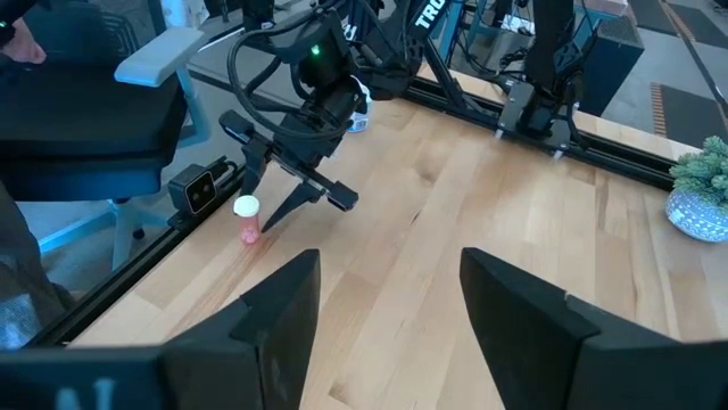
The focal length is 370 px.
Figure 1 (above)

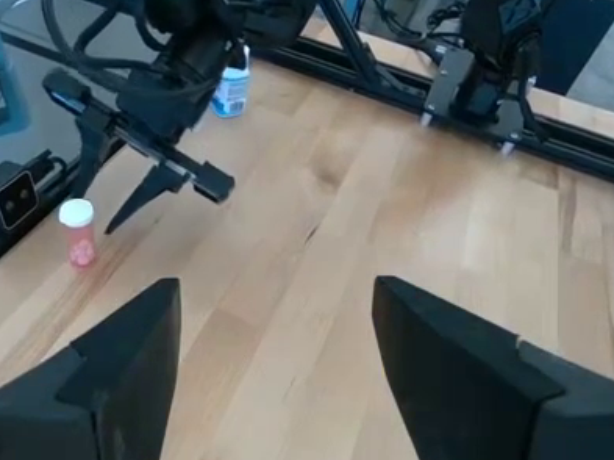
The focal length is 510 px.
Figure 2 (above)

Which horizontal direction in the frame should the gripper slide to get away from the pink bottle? right
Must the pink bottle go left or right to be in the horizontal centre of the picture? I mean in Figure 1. right
